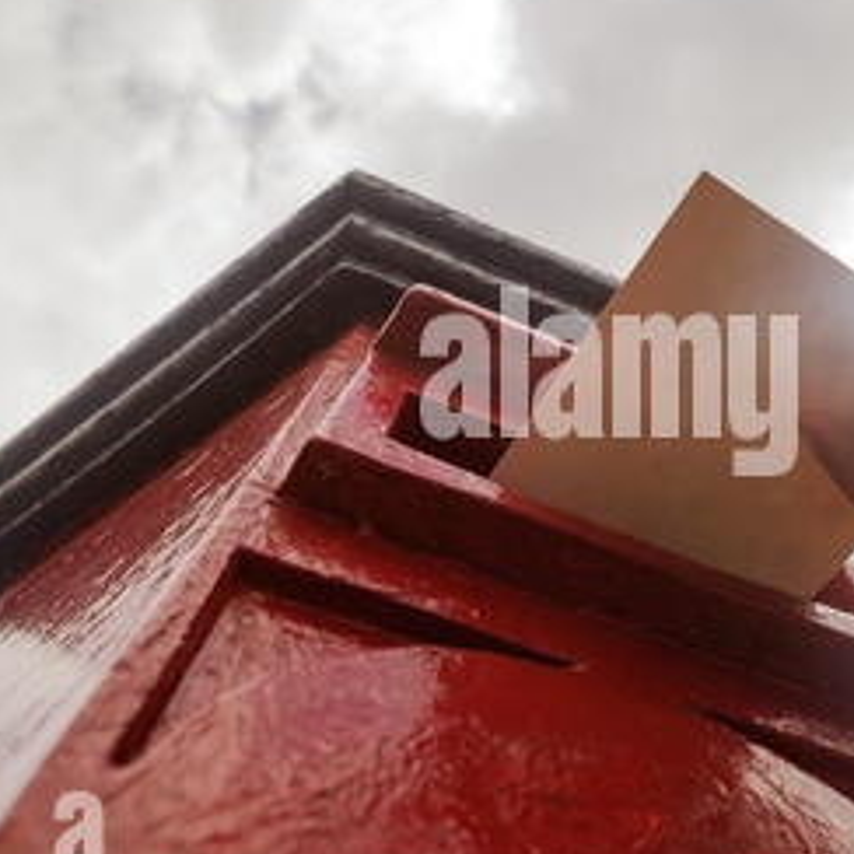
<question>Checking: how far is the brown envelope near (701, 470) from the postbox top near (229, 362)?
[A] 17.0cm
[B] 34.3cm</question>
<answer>B</answer>
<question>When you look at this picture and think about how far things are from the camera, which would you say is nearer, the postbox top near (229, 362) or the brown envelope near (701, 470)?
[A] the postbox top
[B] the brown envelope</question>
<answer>B</answer>
